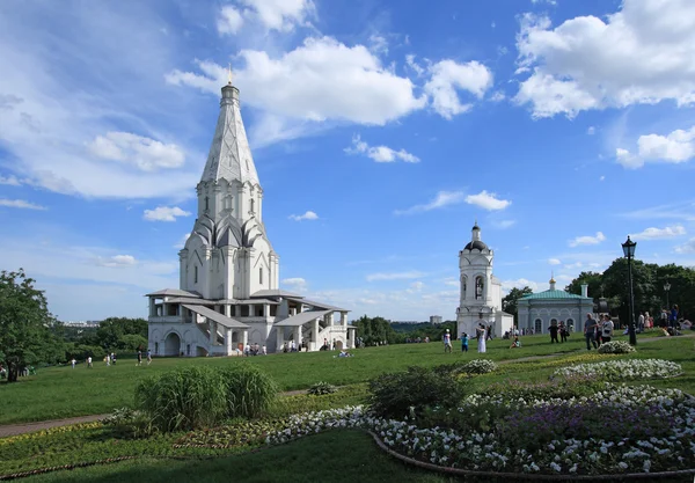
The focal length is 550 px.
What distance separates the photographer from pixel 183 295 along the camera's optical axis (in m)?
51.9

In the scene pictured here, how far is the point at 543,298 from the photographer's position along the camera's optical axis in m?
52.8

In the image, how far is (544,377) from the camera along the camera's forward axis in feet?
43.1

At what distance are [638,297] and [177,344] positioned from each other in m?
45.7

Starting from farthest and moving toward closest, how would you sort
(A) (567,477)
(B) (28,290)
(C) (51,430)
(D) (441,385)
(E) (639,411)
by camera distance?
(B) (28,290)
(C) (51,430)
(D) (441,385)
(E) (639,411)
(A) (567,477)

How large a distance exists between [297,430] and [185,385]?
2434 millimetres

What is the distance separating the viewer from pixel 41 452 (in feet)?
31.3

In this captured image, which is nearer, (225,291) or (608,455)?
(608,455)

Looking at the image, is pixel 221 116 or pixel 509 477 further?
pixel 221 116

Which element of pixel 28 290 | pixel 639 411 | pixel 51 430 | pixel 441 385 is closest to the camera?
pixel 639 411

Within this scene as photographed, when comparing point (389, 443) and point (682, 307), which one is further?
point (682, 307)

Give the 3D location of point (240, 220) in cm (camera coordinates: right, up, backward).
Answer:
(-1132, 220, -5856)

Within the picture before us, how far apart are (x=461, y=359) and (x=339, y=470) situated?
13764 mm

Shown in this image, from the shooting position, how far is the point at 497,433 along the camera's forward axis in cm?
678

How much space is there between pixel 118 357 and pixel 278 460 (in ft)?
185

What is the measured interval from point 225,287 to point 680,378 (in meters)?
47.0

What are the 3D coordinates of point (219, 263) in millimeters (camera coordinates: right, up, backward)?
(-12782, -2198, -55375)

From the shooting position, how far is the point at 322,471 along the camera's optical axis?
6699 millimetres

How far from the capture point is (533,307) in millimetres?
52969

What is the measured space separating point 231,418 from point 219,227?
158ft

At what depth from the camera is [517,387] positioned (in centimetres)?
1105

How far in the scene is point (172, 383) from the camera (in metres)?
10.2

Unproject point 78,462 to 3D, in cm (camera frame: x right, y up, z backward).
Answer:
(-404, -332, -833)
